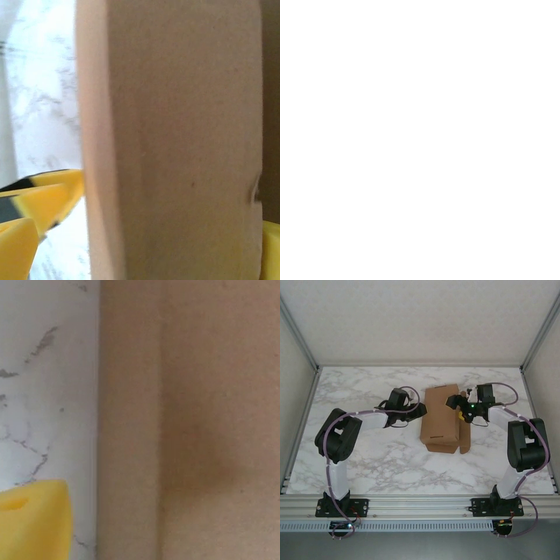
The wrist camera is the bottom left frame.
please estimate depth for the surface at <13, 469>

From the viewpoint of this photo, the surface at <13, 469> is 12.7 centimeters away.

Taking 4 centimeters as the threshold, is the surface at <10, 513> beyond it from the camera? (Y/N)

Y.

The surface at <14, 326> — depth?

From the lens, the surface at <14, 326> is about 12.2 centimeters away.

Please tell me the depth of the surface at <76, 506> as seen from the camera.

Relative to the camera, the surface at <76, 506> sits at a depth of 14.2 centimeters.

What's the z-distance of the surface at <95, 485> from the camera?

The distance between the lens and the surface at <95, 485> is 14.6 centimeters.

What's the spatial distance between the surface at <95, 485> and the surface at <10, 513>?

In the real scene, the surface at <95, 485> and the surface at <10, 513> are separated by 6.6 centimeters, point to point.

